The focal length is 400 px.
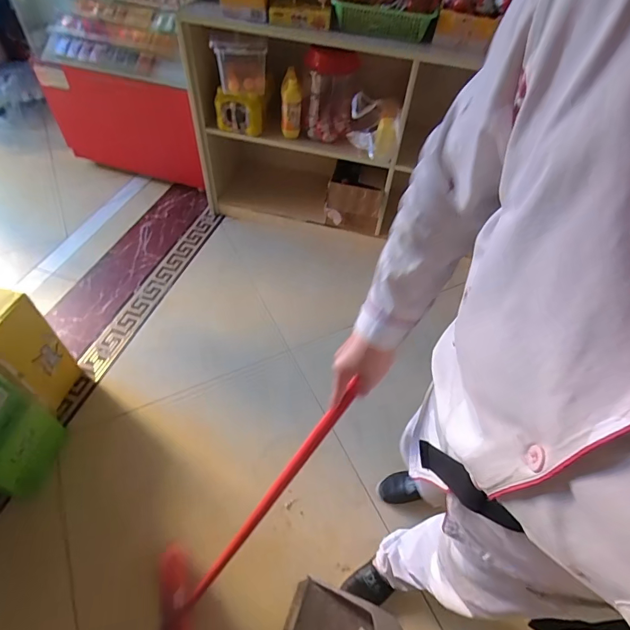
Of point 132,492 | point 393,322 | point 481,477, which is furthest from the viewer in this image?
point 132,492

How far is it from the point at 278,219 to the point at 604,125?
5.543 ft

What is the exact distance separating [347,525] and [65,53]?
7.125 feet

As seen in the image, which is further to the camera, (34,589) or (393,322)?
(34,589)

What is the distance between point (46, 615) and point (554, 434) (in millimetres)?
1439

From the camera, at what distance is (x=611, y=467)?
8.02 inches

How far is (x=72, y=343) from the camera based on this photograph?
1.47m

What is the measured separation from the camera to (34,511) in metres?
1.16

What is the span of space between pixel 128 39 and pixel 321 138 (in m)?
0.94

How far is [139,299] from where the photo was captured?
5.153 ft

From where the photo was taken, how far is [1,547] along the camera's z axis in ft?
3.61

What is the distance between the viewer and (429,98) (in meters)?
1.38

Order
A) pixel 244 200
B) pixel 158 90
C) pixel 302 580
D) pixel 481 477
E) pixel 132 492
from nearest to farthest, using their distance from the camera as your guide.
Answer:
pixel 481 477
pixel 302 580
pixel 132 492
pixel 158 90
pixel 244 200

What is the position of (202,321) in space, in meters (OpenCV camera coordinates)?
(-0.449, 0.024, 1.595)

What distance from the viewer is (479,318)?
28.1cm

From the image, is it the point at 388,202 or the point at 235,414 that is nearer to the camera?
the point at 235,414

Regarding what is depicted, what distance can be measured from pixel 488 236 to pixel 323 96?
144.5 centimetres

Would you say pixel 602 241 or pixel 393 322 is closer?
pixel 602 241

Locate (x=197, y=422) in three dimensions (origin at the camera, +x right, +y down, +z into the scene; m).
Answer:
(-0.380, 0.348, 1.282)

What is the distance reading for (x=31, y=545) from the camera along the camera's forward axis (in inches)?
44.81

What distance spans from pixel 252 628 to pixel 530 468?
3.413 ft

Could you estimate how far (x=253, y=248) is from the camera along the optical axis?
174.2 cm

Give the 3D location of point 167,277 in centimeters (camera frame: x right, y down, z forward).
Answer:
(-62.5, -16.0, 168.4)
